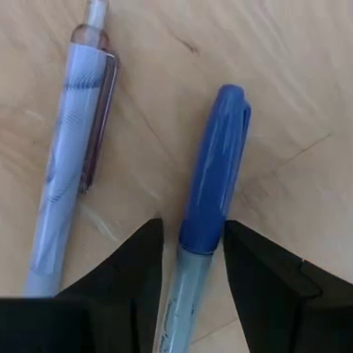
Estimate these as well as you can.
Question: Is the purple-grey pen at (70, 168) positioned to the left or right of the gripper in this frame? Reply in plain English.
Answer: The purple-grey pen at (70, 168) lies to the gripper's left.

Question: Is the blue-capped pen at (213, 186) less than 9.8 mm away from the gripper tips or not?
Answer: no

